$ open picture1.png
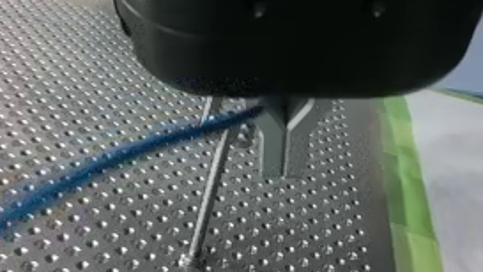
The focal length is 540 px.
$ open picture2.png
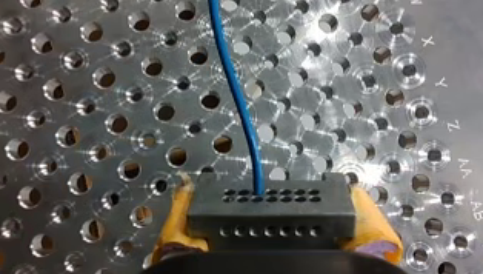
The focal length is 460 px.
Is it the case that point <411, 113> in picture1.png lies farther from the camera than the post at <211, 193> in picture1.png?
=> Yep.
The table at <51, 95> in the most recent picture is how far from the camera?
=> 20 cm.
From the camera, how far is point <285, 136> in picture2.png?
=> 20 cm.
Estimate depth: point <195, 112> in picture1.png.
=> 55 cm.
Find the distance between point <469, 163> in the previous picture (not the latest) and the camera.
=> 61 cm.
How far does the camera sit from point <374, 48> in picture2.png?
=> 21 cm.
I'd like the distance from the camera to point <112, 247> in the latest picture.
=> 19 cm.
